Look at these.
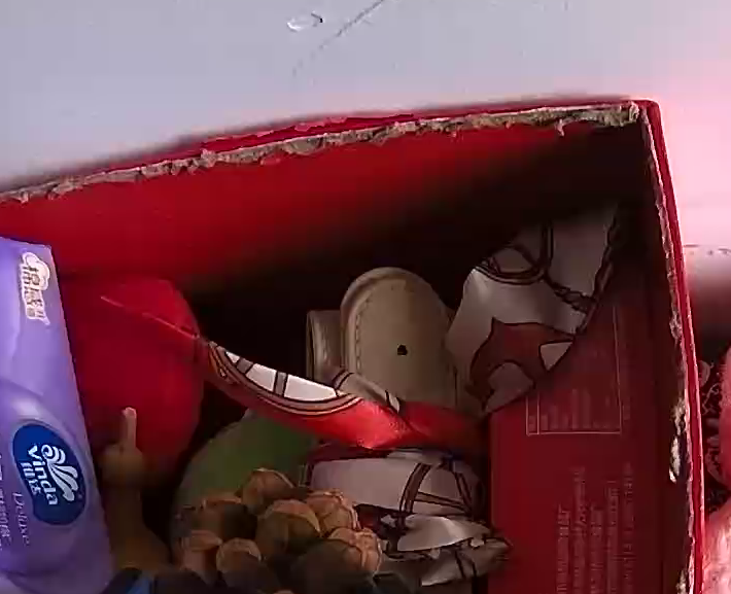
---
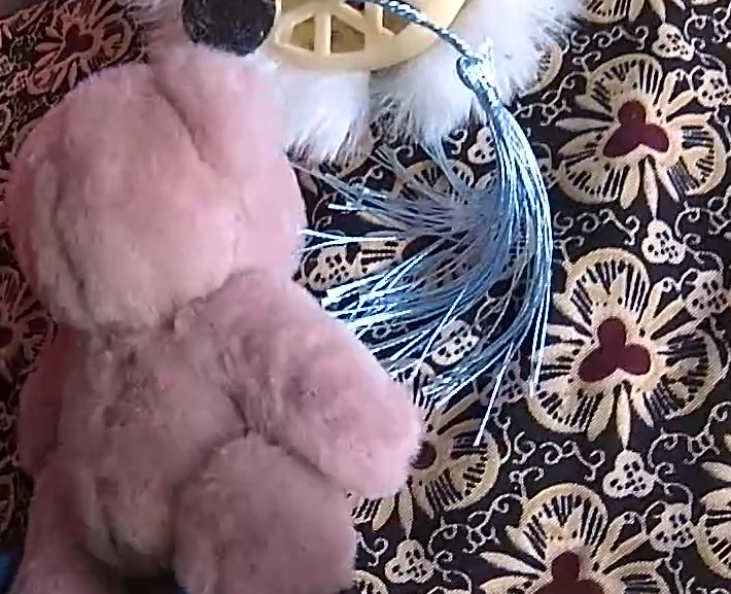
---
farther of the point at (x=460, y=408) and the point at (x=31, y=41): point at (x=31, y=41)
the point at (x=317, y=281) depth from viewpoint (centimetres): 17.2
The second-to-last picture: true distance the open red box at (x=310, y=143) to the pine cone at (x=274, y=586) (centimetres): 10.0
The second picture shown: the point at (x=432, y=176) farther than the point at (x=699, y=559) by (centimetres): 3.6
